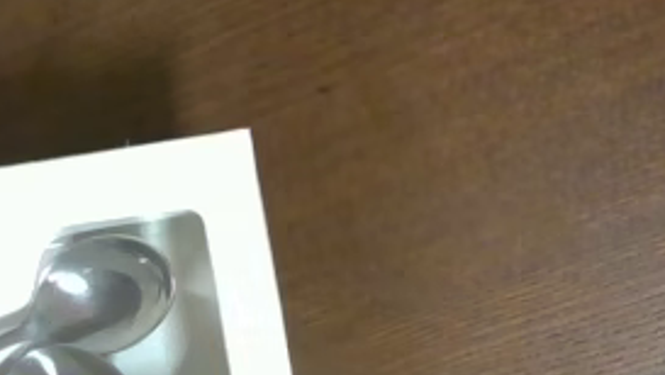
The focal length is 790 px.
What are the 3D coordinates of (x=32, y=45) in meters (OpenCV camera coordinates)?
(-0.110, -0.053, 0.283)

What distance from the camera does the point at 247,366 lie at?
23.3 centimetres

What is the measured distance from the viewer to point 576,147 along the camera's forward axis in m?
0.273

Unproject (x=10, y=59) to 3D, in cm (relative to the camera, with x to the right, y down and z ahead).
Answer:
(-11.9, -4.7, 28.4)

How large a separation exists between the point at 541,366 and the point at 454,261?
47 millimetres

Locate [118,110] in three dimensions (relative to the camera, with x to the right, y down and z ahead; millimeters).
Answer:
(-78, -28, 283)

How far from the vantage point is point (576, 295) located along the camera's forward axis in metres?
0.277

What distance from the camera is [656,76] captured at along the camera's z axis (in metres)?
0.269

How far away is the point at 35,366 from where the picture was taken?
278 mm

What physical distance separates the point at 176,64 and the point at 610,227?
0.526 feet

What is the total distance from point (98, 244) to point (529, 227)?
0.148 meters

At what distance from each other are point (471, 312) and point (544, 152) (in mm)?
61

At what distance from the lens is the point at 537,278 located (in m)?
0.277

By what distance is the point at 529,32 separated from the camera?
10.65 inches

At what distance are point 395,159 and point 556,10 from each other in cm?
7.3

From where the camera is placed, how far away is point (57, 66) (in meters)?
0.283

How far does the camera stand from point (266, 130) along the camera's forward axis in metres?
0.280

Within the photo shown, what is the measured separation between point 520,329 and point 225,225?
0.114 m
